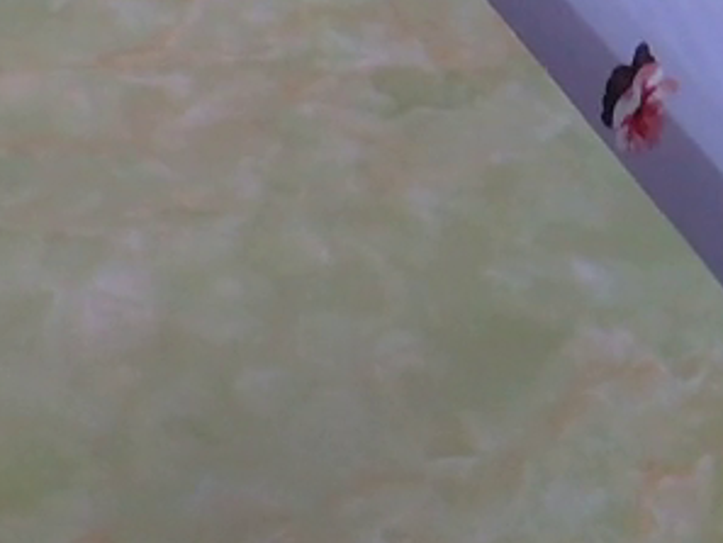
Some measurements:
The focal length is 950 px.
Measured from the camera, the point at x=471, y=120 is 37 centimeters away.
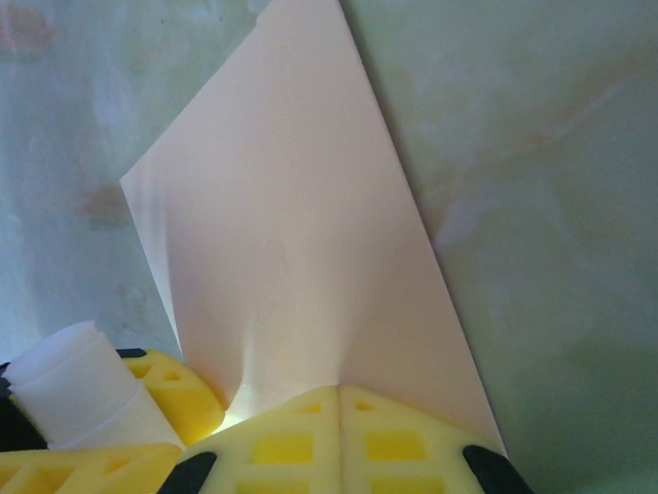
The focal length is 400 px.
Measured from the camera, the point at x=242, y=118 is 9 centimeters away.
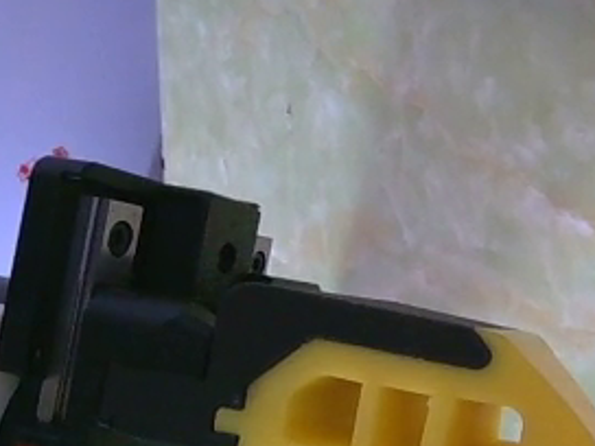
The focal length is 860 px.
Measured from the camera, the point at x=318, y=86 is 43 centimeters away.
